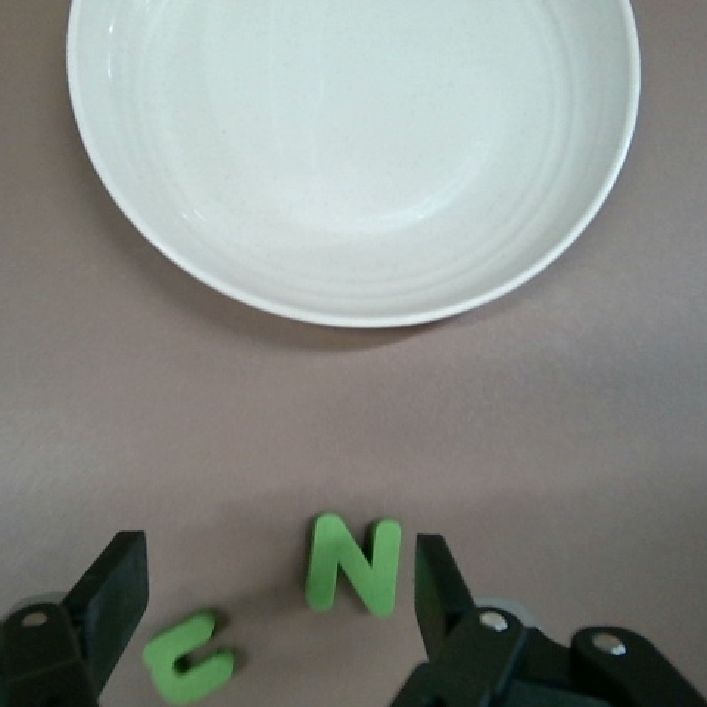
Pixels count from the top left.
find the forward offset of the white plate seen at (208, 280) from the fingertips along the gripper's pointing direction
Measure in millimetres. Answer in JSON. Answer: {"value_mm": 24}
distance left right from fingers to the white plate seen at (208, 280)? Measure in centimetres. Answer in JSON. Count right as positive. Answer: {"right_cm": -2.4}
